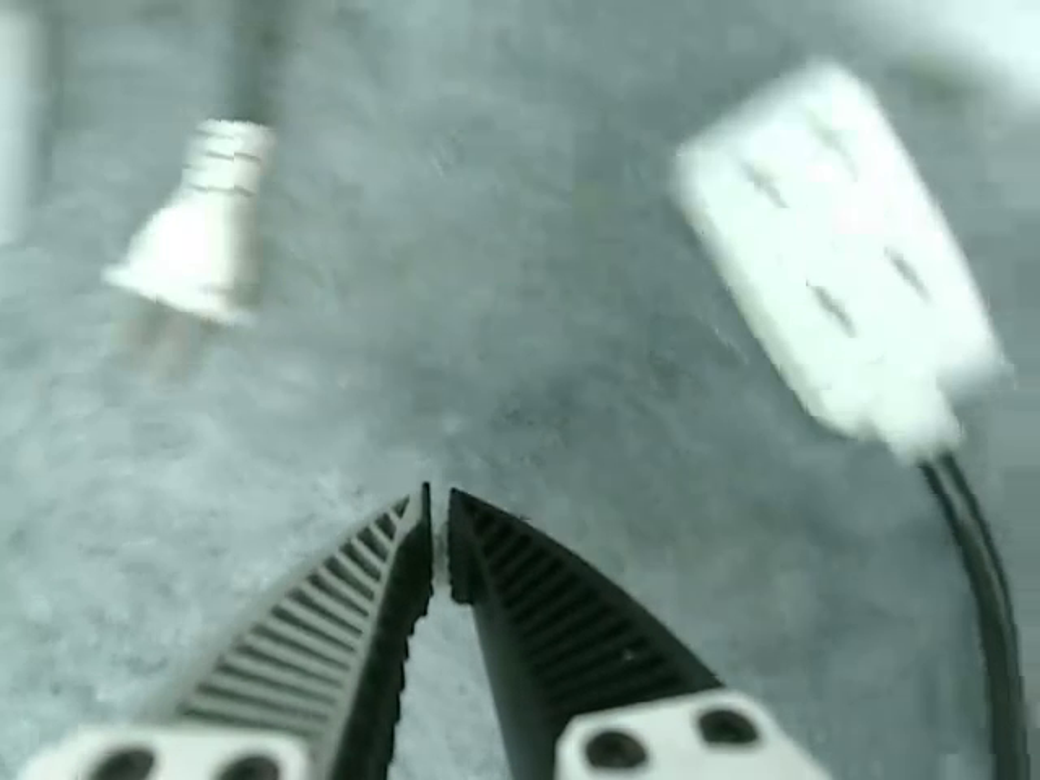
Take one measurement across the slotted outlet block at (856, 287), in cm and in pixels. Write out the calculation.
Actual size ≈ 6.6 cm
Edge pixels: (747, 101), (950, 447)
Size in pixels = √((950 − 747)² + (447 − 101)²) = 401 px
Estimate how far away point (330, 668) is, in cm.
8.5
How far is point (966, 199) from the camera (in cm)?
12.0
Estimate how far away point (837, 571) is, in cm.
12.5
